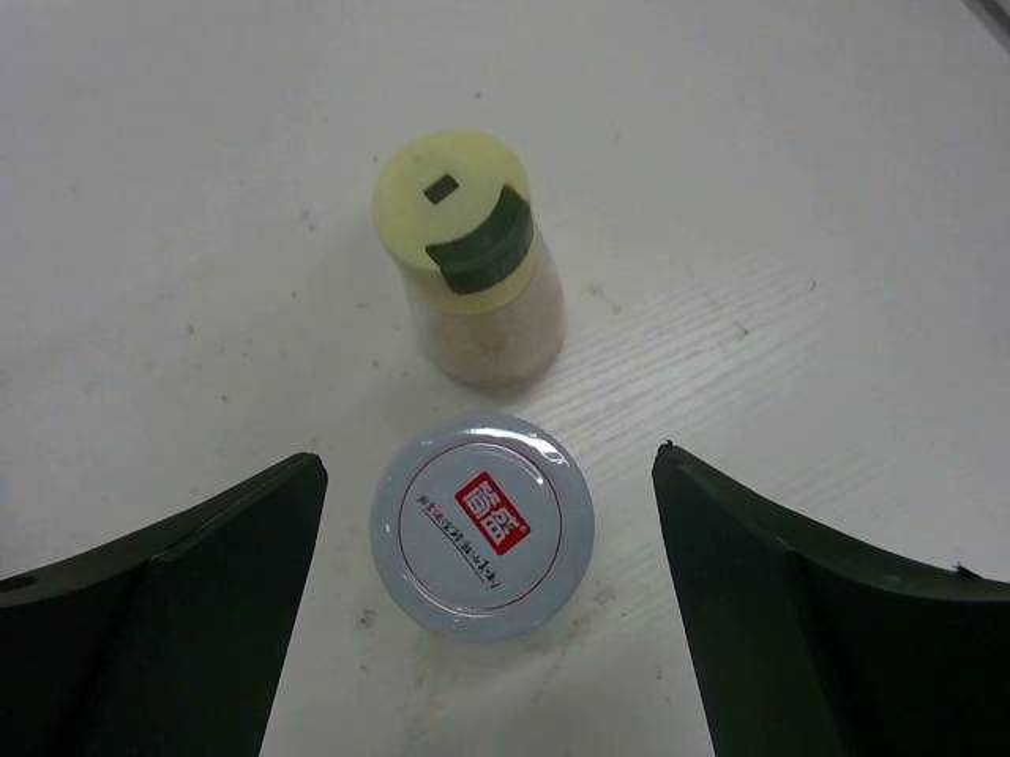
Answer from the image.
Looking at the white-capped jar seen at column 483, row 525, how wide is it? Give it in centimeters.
It's about 6.1 centimeters across.
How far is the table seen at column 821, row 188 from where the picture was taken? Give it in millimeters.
It's 281 millimeters away.
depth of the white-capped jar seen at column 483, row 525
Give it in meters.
The white-capped jar seen at column 483, row 525 sits about 0.166 meters away.
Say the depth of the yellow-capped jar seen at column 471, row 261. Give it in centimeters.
About 17.4 centimeters.
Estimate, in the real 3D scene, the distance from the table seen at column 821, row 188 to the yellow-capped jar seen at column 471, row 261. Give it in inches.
I get 7.7 inches.
